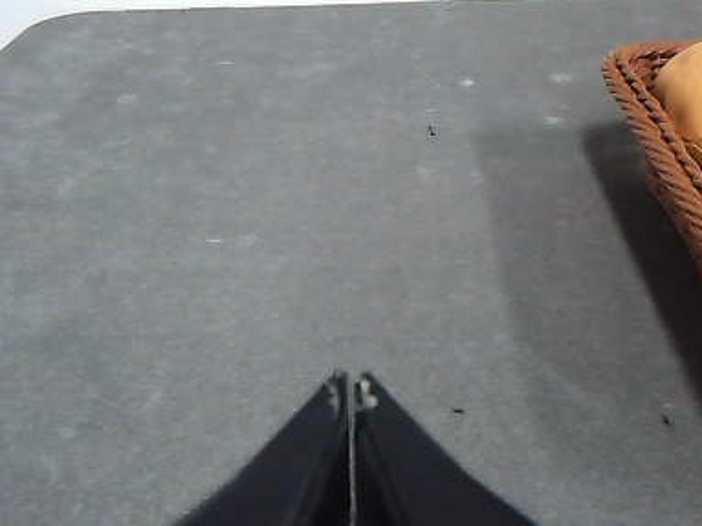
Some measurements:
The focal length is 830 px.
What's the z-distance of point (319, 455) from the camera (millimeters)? Approximately 102mm
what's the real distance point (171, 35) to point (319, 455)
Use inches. Approximately 25.2in
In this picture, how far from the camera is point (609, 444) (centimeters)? Approximately 28.7cm
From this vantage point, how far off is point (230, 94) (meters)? Approximately 0.564m
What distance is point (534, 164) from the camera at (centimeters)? Approximately 45.7cm
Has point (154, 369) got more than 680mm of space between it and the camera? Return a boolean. False
